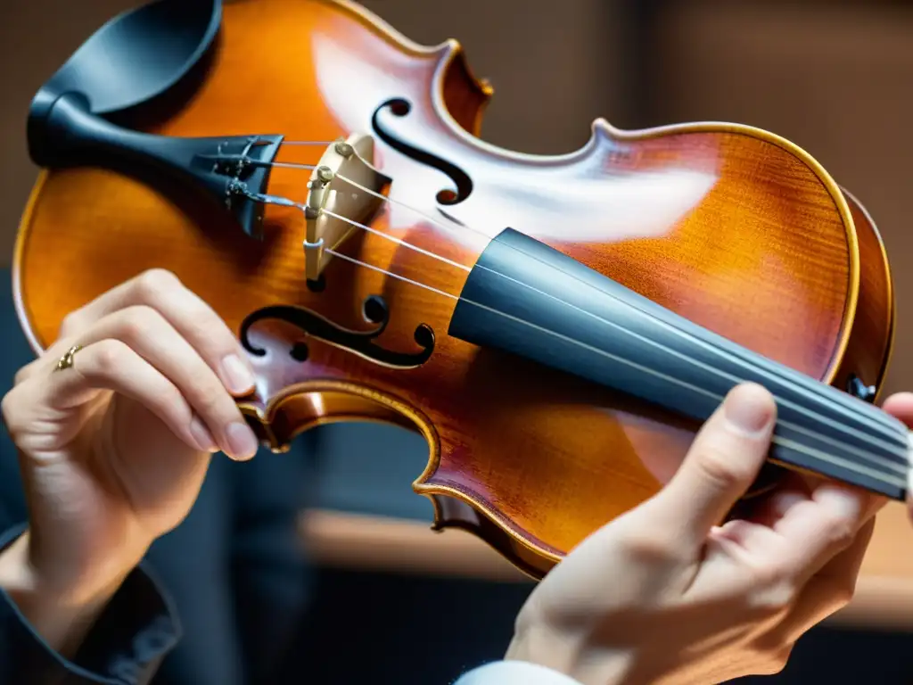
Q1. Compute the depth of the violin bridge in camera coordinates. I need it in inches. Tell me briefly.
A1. Approximately 15.7 inches.

